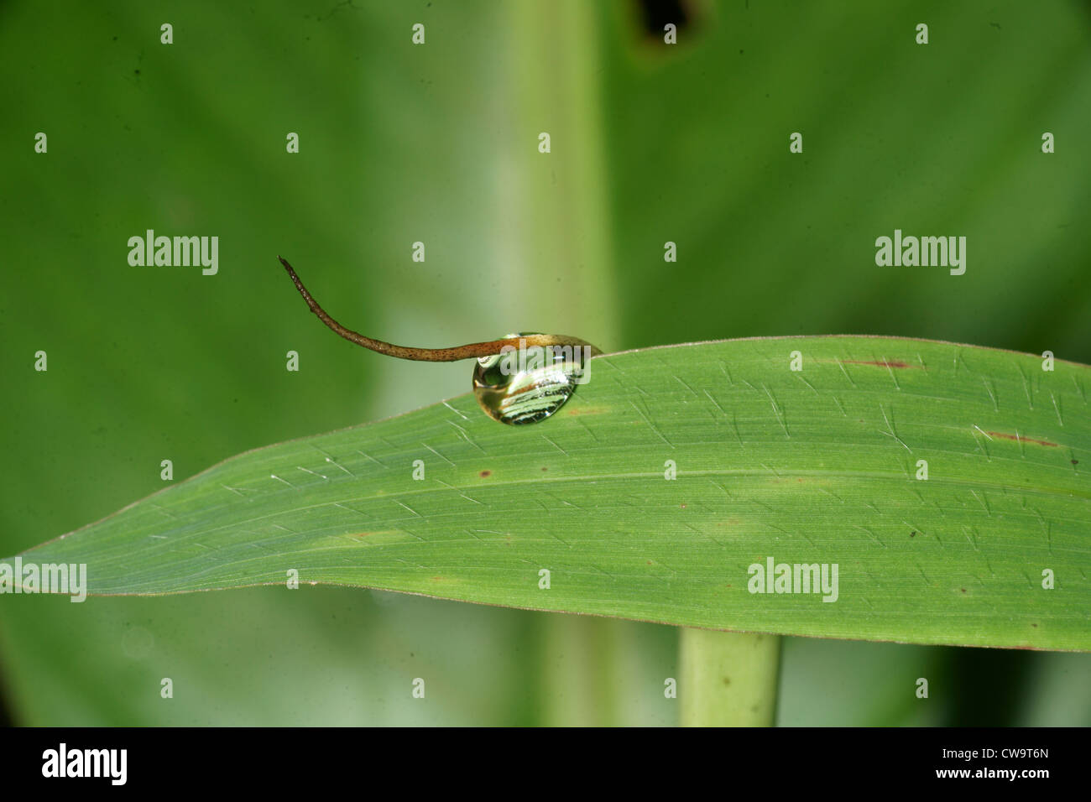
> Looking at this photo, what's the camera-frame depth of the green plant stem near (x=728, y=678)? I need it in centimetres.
4.3 cm
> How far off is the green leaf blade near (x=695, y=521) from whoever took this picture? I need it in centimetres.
3.3 cm
